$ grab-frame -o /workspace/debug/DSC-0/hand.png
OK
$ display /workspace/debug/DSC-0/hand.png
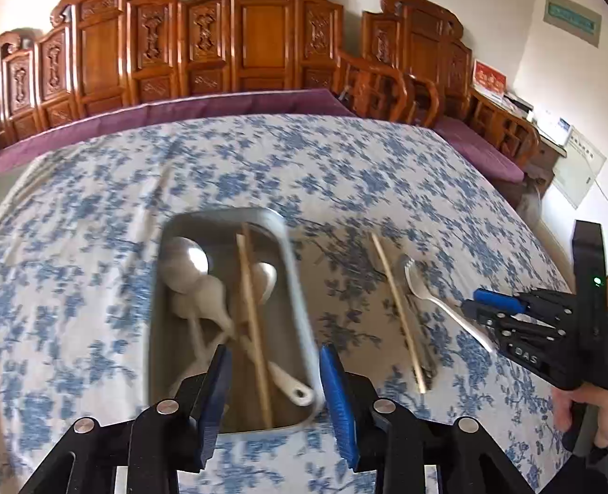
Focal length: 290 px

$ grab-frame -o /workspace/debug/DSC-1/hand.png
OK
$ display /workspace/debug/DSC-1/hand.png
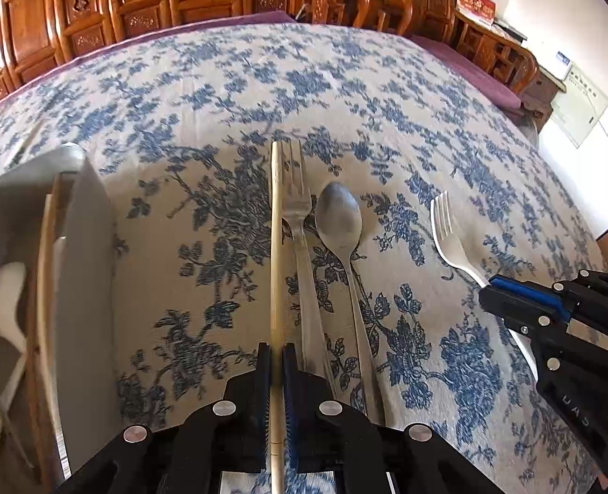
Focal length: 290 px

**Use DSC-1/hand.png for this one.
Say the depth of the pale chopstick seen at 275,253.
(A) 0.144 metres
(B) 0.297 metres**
(A) 0.144 metres

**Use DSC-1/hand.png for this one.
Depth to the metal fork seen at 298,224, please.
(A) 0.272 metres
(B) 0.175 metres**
(B) 0.175 metres

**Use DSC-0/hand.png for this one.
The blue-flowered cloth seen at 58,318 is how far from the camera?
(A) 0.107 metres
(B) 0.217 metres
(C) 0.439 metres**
(B) 0.217 metres

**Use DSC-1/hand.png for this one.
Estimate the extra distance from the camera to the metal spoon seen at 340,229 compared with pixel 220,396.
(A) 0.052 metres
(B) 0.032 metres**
(A) 0.052 metres

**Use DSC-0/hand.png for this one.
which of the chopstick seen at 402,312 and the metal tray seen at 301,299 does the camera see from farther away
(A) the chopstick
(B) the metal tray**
(A) the chopstick

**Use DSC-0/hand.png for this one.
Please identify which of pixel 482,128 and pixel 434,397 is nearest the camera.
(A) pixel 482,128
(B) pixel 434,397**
(B) pixel 434,397

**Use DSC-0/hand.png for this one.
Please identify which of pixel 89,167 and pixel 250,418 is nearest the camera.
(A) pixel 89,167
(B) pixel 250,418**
(B) pixel 250,418

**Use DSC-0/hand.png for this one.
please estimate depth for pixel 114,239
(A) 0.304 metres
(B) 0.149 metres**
(A) 0.304 metres

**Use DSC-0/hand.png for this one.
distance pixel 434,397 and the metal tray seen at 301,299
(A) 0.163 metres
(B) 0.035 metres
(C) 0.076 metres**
(A) 0.163 metres

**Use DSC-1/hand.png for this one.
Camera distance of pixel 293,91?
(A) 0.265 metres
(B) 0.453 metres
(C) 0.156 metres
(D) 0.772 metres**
(A) 0.265 metres

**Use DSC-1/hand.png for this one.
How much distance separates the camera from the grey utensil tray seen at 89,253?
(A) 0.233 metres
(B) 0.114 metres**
(B) 0.114 metres

